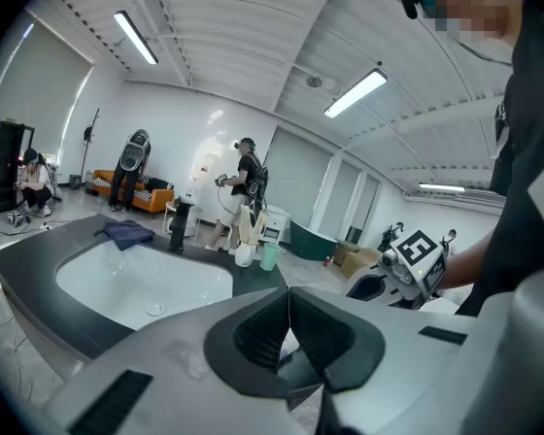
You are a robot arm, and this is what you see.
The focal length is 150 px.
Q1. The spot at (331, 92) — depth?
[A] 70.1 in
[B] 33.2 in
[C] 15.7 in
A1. [A]

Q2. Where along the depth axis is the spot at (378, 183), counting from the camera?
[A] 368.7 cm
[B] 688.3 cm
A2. [A]

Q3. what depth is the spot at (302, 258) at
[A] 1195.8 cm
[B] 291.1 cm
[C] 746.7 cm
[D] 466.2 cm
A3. [B]

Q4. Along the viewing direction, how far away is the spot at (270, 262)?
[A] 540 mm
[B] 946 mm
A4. [A]

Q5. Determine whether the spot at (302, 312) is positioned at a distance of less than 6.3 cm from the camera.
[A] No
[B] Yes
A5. [A]

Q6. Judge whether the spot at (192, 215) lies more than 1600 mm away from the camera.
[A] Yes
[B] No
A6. [A]

